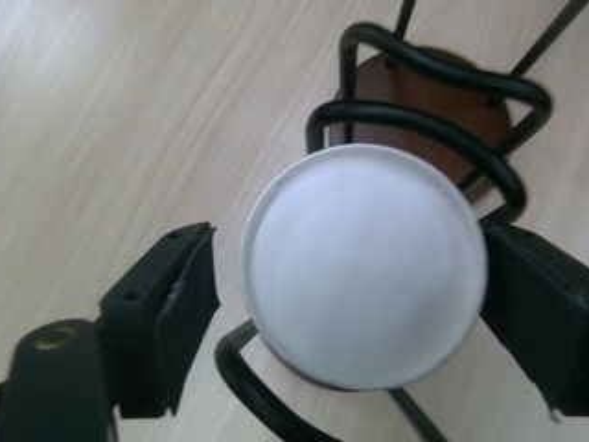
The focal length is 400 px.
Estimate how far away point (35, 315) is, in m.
0.230
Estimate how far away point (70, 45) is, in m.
0.265
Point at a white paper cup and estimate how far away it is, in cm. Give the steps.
Pixel: (365, 251)
Opposite edges: (242, 267), (485, 267)
Apparent span = 485 - 242 = 243 px
Real span ≈ 5.4 cm
Depth = focal length * real span / apparent span = 400 * 5.4 / 243 = 8.9 cm
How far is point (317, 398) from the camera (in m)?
0.215
